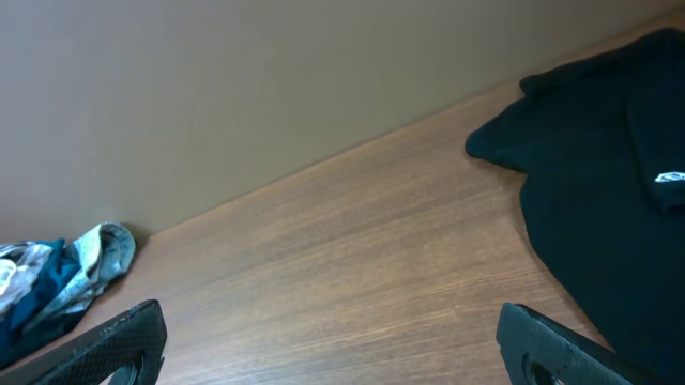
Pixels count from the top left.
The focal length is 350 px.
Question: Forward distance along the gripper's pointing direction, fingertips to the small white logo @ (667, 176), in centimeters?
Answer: 19.3 centimeters

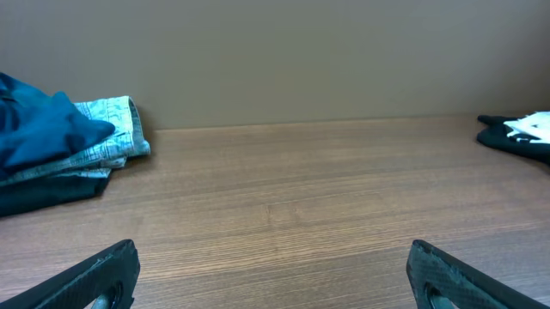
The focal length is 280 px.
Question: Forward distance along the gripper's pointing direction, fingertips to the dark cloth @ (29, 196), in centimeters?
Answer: 22.5 centimeters

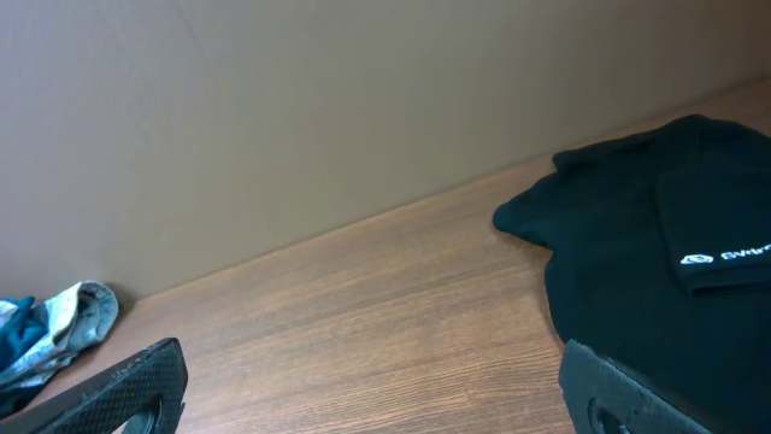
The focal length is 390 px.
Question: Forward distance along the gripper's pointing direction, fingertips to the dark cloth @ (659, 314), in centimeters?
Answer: 15.7 centimeters

